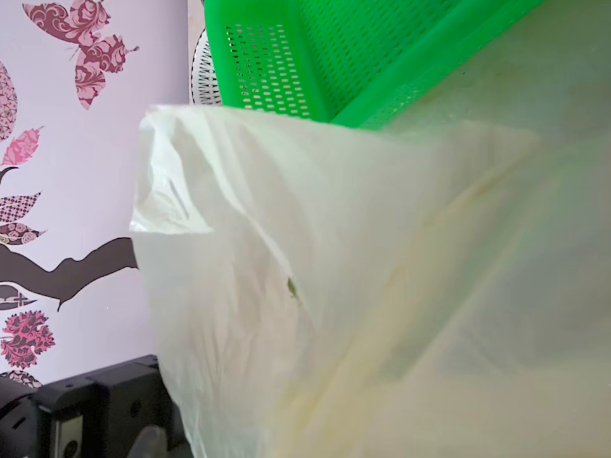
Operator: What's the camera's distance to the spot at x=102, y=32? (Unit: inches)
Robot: ~25.5 in
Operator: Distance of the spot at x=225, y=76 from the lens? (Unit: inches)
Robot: ~16.5 in
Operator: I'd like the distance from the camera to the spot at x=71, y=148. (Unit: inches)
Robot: ~25.0 in
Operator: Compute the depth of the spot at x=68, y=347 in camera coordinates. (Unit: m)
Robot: ~0.660 m
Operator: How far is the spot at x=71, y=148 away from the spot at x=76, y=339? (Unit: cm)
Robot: ~30.1 cm
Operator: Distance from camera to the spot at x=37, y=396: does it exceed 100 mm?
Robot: yes
